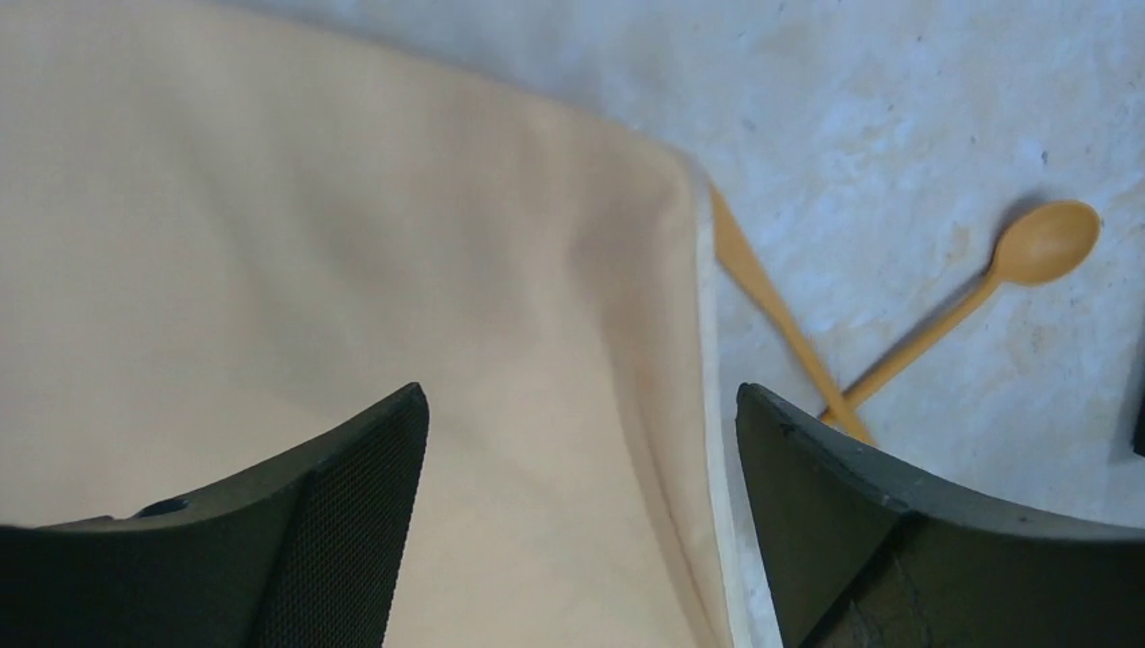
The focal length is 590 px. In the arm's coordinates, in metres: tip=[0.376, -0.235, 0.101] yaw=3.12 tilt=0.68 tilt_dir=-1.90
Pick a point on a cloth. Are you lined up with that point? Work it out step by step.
Cloth: at (316, 223)
Spot straight below the gripper: (529, 326)
Error right in the picture ≈ -0.074 m
Error up in the picture ≈ 0.040 m
Picture right, in the arm's axes = (cos(yaw), sin(yaw)) = (cos(3.12), sin(3.12)) = (-1.000, 0.022)
Picture up, in the arm's axes = (-sin(yaw), cos(yaw)) = (-0.022, -1.000)
Move = error right × picture right + error up × picture up = -0.074 × (-1.000, 0.022) + 0.040 × (-0.022, -1.000) = (0.073, -0.042) m
Goal = tip + move = (0.376, -0.235) + (0.073, -0.042) = (0.449, -0.277) m
Length of the move = √(0.073² + (-0.042)²) = 0.084 m
Lined up (within 0.02 m)? 0.084 ≥ 0.02, so no
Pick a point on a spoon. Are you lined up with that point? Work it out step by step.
Spoon: at (1047, 242)
Spot straight below the gripper: (529, 326)
Error right in the picture ≈ 0.243 m
Error up in the picture ≈ 0.031 m
Picture right, in the arm's axes = (cos(yaw), sin(yaw)) = (cos(3.12), sin(3.12)) = (-1.000, 0.022)
Picture up, in the arm's axes = (-sin(yaw), cos(yaw)) = (-0.022, -1.000)
Move = error right × picture right + error up × picture up = 0.243 × (-1.000, 0.022) + 0.031 × (-0.022, -1.000) = (-0.244, -0.026) m
Goal = tip + move = (0.376, -0.235) + (-0.244, -0.026) = (0.132, -0.261) m
Length of the move = √((-0.244)² + (-0.026)²) = 0.245 m
Lined up (within 0.02 m)? 0.245 ≥ 0.02, so no
